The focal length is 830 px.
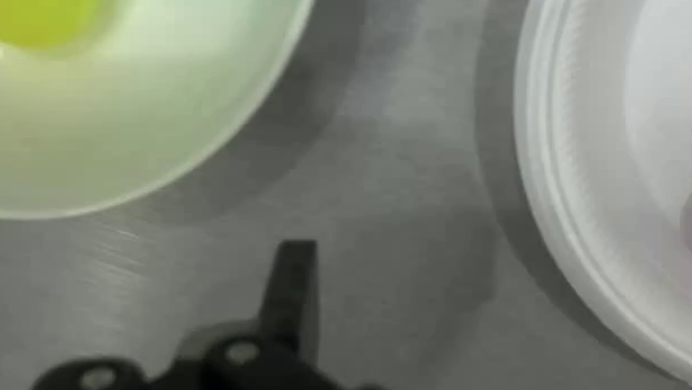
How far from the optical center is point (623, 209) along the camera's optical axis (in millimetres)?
276

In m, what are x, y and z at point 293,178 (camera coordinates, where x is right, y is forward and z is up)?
(-0.019, 0.305, 0.006)

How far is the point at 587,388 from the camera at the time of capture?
320 millimetres

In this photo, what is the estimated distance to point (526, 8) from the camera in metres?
0.272

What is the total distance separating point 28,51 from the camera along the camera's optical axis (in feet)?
0.895

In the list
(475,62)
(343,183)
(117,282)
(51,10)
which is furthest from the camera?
(117,282)

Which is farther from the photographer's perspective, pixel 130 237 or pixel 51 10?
pixel 130 237

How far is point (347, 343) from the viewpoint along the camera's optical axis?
1.068 ft

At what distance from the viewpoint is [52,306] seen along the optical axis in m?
0.338

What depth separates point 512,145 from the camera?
28.9cm

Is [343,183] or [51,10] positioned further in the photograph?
[343,183]

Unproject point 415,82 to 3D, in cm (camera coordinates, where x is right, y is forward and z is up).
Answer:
(2.4, 28.6, 3.9)

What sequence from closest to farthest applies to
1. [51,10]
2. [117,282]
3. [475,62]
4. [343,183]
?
[51,10], [475,62], [343,183], [117,282]

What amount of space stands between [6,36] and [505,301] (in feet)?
0.642

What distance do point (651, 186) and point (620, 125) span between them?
0.026m

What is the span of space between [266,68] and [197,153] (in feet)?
0.095

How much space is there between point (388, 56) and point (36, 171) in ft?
0.391

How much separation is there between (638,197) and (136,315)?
0.644 feet

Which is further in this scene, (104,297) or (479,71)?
(104,297)

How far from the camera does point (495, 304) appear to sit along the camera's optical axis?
312 millimetres

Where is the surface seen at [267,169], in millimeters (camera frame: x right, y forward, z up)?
(-29, 305, 9)

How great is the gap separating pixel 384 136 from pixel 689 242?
113 millimetres

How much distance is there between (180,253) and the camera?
12.66 inches
